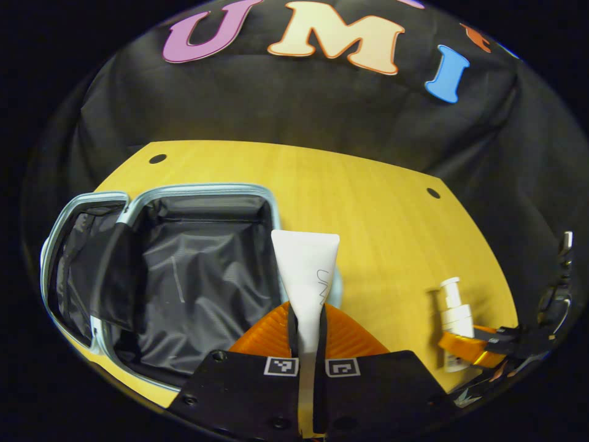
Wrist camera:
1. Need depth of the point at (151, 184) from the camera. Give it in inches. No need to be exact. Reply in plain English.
Somewhere near 15 in.
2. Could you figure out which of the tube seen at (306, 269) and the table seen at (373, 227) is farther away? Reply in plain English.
The table is farther.
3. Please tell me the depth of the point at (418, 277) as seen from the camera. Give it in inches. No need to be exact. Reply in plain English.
Around 11 in.
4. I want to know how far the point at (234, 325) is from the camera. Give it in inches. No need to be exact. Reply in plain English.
Estimated at 8 in.
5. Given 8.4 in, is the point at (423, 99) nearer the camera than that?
no
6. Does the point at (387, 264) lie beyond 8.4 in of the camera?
yes
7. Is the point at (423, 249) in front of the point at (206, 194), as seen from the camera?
no
